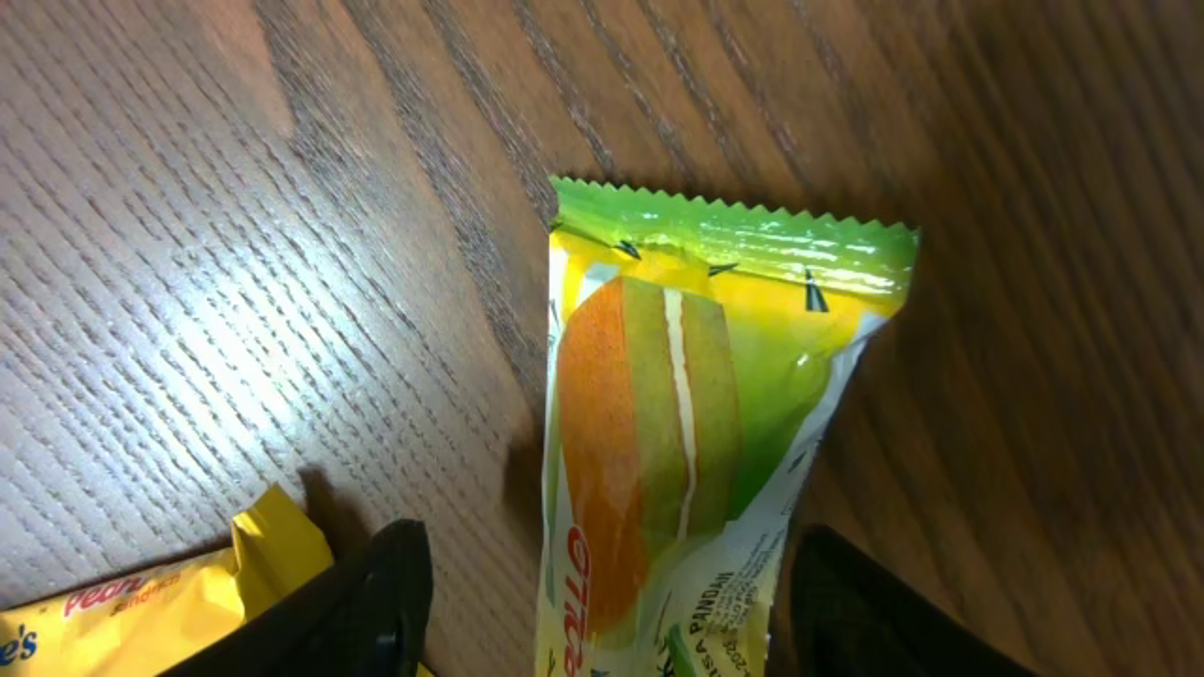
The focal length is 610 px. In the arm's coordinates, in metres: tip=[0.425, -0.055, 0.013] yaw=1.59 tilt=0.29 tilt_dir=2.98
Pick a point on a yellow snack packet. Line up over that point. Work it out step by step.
Yellow snack packet: at (132, 623)
Going straight down, the gripper lands at: (601, 556)
Offset right in the picture ≈ -0.079 m
Offset up in the picture ≈ -0.017 m
Picture right, in the arm's axes = (cos(yaw), sin(yaw)) = (cos(1.59), sin(1.59)) = (-0.019, 1.000)
Picture up, in the arm's axes = (-sin(yaw), cos(yaw)) = (-1.000, -0.019)
Move = offset right · picture right + offset up · picture up = -0.079 · (-0.019, 1.000) + (-0.017) · (-1.000, -0.019) = (0.019, -0.079) m
Target = tip + move = (0.425, -0.055) + (0.019, -0.079) = (0.444, -0.134) m
Length of the move = √(0.019² + (-0.079)²) = 0.081 m
Lined up before moving (within 0.02 m)? 0.081 ≥ 0.02, so no
